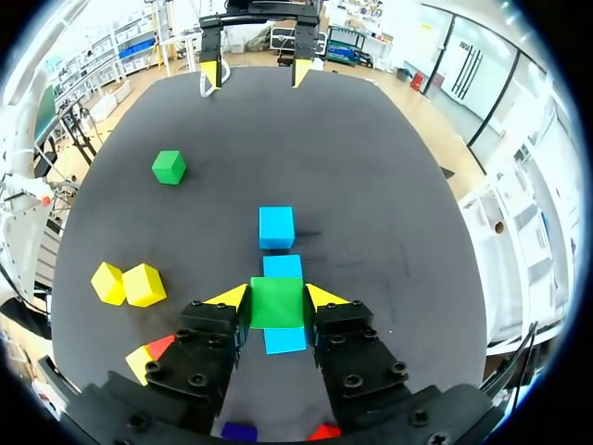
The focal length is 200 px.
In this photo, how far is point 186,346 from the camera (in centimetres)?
6.1

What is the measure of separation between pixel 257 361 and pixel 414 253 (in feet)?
0.656

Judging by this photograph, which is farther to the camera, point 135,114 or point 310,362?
point 135,114

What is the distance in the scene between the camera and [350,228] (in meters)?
0.200

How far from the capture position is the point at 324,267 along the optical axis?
0.178m

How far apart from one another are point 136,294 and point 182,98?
39.5 cm

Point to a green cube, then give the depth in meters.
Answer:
[278, 302], 0.111 meters

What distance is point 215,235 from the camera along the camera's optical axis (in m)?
0.186

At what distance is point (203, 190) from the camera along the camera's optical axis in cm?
21.2

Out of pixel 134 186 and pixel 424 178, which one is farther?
pixel 424 178

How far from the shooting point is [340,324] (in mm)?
76

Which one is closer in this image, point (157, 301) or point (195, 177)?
point (157, 301)

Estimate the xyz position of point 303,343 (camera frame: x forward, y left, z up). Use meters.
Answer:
(0.123, -0.014, -0.095)

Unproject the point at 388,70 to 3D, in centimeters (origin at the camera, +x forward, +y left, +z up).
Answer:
(291.3, -225.9, 314.7)

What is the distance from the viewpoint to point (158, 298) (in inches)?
5.57

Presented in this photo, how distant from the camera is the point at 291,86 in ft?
1.215

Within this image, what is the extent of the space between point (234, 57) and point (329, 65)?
1653mm

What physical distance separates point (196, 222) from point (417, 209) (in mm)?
272
